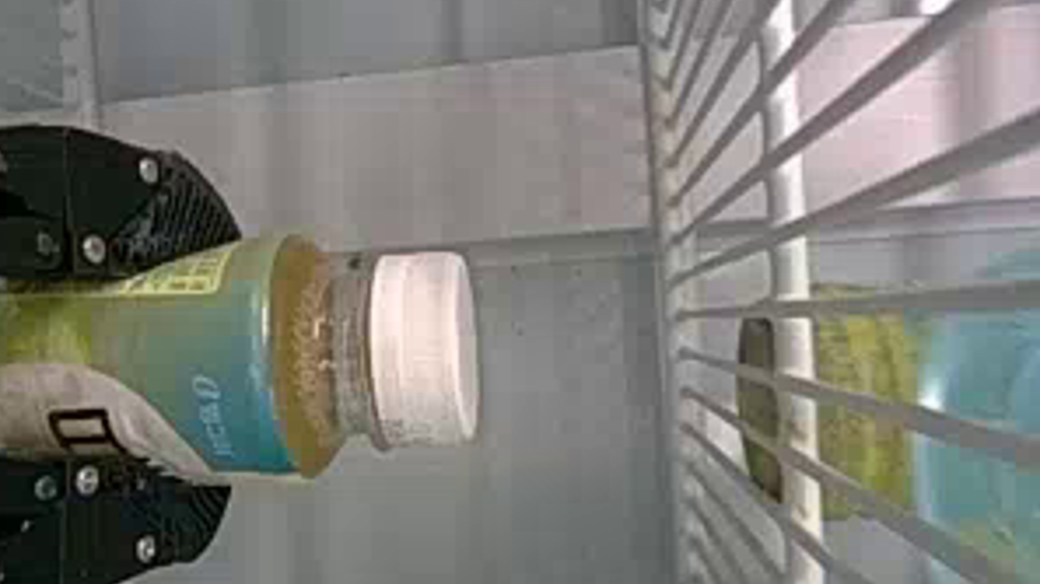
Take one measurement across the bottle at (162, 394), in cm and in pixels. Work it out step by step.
Actual size ~ 3.9 cm
Endpoints: (153, 270), (168, 469)
Apparent size = sqrt((168 - 153)**2 + (469 - 270)**2) = 200 px
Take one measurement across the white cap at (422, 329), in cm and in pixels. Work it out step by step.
Actual size ~ 3.7 cm
Endpoints: (418, 253), (430, 442)
Apparent size = sqrt((430 - 418)**2 + (442 - 253)**2) = 189 px
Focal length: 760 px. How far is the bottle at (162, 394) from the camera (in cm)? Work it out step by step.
Distance = focal length * actual size / apparent size = 760 * 3.9 / 200 = 14.8 cm
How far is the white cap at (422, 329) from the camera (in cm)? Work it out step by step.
Distance = focal length * actual size / apparent size = 760 * 3.7 / 189 = 14.9 cm
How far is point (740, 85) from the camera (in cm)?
33.5
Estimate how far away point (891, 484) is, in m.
0.182
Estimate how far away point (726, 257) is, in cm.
22.9
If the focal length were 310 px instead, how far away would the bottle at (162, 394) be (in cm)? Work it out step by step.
Distance = focal length * actual size / apparent size = 310 * 3.9 / 200 = 6.0 cm
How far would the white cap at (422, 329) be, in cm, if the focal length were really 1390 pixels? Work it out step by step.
Distance = focal length * actual size / apparent size = 1390 * 3.7 / 189 = 27.2 cm
